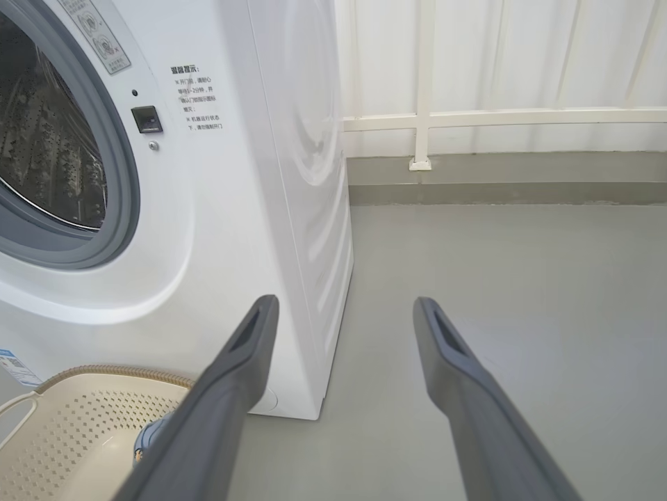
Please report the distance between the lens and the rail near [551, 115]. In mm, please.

962 mm

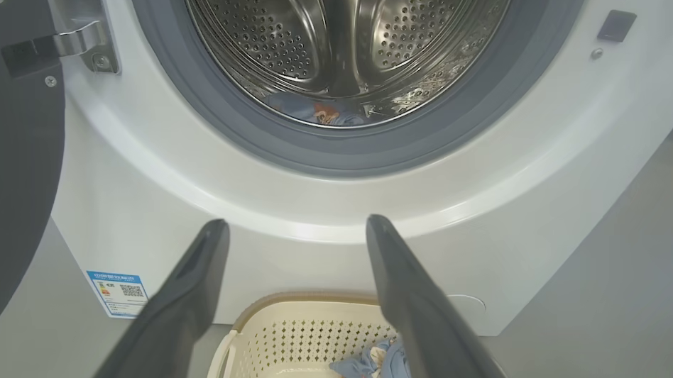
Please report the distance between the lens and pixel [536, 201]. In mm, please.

355 mm

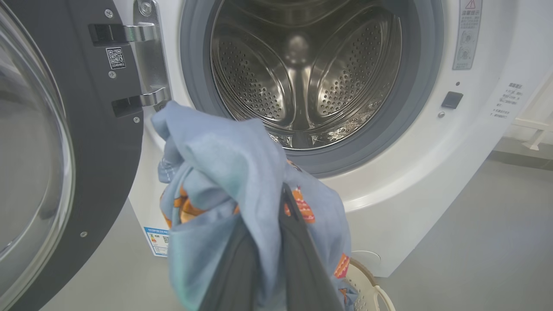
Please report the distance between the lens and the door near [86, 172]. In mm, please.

201 mm

